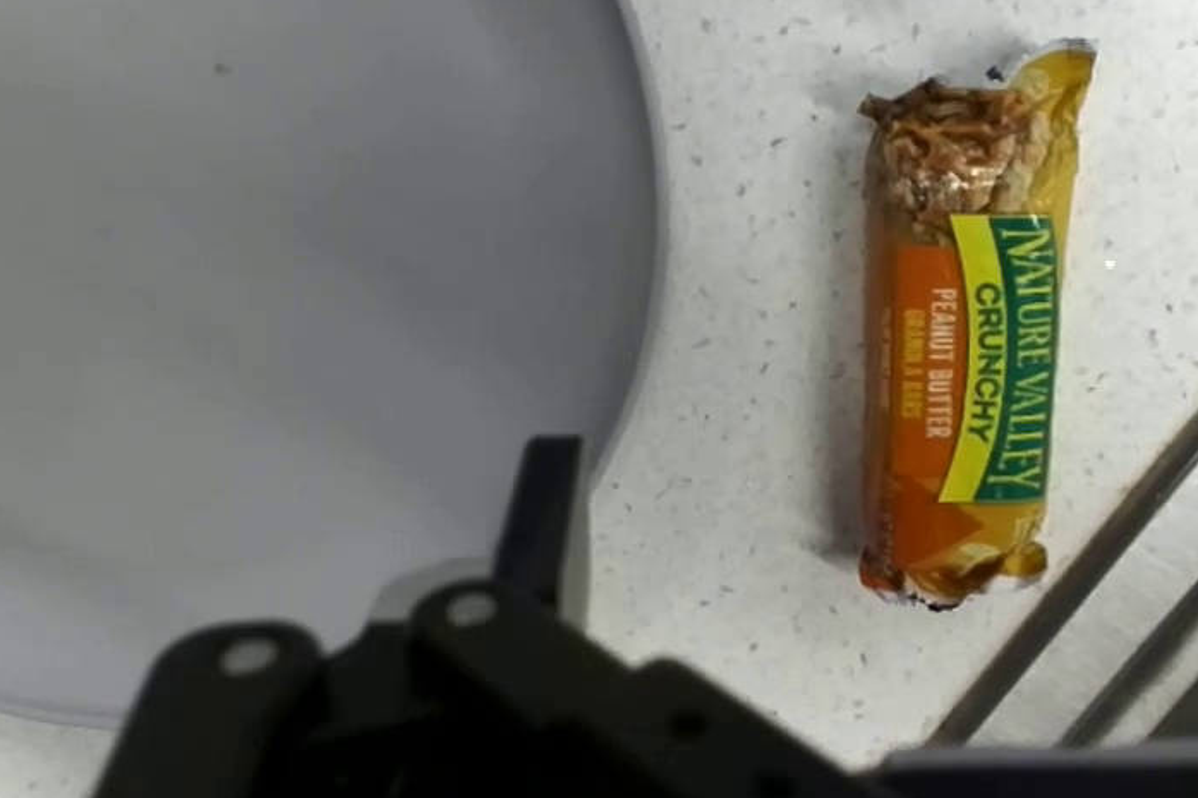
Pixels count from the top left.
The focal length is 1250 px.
Starting from the centre of the picture, which direction leads toward the grey plate at x=124, y=217, right or left?
Answer: Left.
The wrapper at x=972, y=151 sits toward which compass direction, west or east, if this photo was taken with the camera level and looking north?
Answer: East.
Sorting detections by x descending, would the wrapper come after or before an object sitting exactly at the image centre?
Answer: Before.
